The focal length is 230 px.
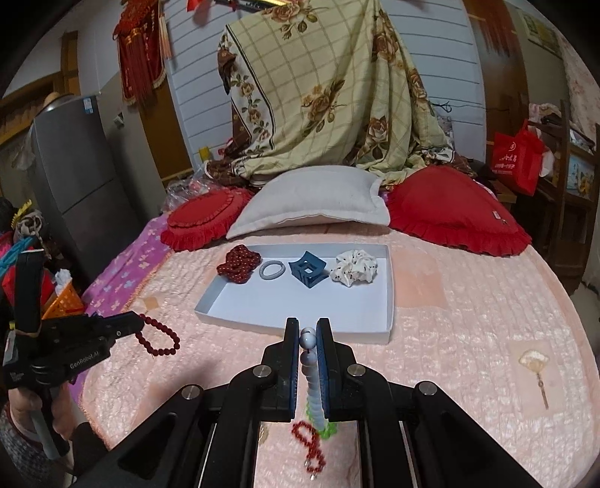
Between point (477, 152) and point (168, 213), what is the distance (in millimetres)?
1677

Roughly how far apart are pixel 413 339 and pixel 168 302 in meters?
0.498

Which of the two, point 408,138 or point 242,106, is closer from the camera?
point 408,138

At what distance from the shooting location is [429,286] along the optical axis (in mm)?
363

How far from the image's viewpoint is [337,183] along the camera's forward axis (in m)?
0.546

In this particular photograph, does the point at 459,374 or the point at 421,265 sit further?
the point at 421,265

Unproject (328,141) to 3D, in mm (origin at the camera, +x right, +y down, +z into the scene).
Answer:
(109, -510, 839)

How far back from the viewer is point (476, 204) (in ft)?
1.357

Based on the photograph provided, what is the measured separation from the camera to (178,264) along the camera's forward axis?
59.2 centimetres

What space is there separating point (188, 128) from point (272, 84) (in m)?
0.650

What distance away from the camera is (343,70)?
2.332 ft

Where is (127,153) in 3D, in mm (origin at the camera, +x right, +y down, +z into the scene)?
(-1404, -911, 1295)

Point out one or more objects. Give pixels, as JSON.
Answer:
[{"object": "grey-white bead bracelet", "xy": [311, 370]}, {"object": "grey fridge", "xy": [79, 188]}, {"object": "red bag", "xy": [518, 161]}]

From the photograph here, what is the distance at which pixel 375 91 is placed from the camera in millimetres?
736

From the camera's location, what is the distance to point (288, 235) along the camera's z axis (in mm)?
591

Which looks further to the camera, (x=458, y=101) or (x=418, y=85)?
(x=458, y=101)

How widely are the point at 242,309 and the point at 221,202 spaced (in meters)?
0.401

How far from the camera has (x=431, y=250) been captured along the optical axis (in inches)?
17.24
